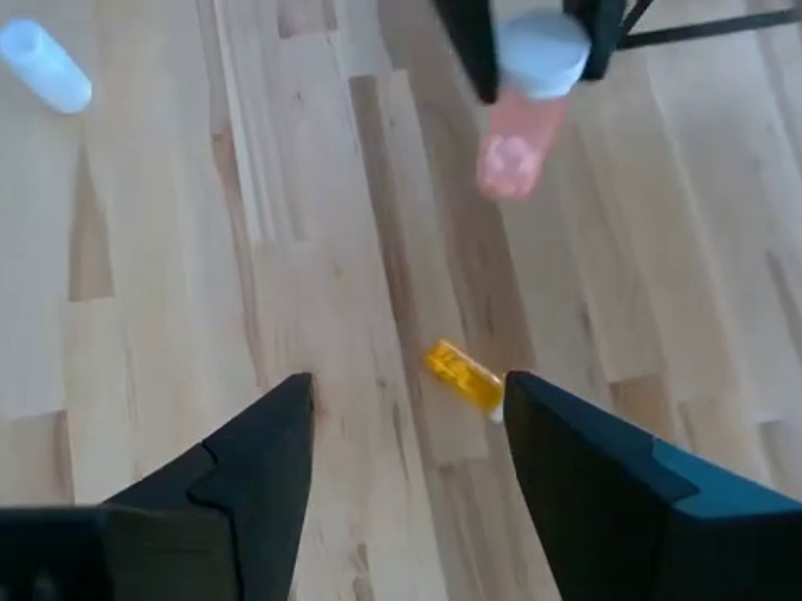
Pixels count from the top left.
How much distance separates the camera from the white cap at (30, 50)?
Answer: 325 millimeters
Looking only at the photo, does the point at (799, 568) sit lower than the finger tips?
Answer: yes
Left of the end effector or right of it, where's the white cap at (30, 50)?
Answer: left
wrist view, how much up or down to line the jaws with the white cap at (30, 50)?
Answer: up 83 millimeters
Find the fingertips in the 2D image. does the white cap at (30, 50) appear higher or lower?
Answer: higher
